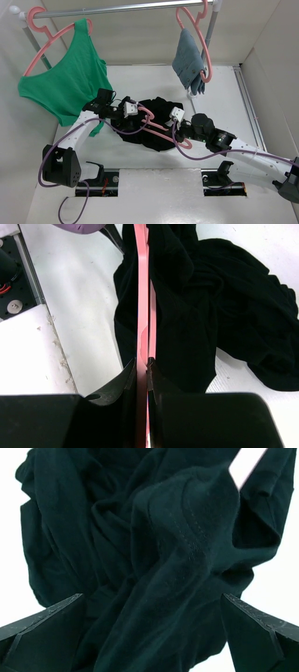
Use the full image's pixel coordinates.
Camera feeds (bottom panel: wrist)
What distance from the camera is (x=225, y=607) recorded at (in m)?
0.130

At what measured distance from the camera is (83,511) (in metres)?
0.233

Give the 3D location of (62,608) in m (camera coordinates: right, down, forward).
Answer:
(-0.043, 0.024, 0.114)

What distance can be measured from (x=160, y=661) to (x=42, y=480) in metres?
0.227

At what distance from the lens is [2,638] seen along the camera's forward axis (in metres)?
0.077

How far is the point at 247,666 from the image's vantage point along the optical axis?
0.313ft

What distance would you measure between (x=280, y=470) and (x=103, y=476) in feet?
0.591

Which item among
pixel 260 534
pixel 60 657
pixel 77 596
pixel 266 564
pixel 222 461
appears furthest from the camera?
pixel 266 564

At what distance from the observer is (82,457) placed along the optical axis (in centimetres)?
25.5

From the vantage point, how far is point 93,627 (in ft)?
0.733

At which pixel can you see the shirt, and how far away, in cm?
[194,529], 14.2 cm

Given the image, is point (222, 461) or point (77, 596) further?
point (222, 461)

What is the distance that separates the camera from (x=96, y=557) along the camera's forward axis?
0.749 feet

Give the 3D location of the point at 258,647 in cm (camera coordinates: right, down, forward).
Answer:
(4.3, 3.4, 8.5)

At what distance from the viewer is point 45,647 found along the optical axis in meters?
0.096

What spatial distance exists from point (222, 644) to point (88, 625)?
147 mm

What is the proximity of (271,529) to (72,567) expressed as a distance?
19.9 cm

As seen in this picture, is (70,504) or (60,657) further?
(70,504)
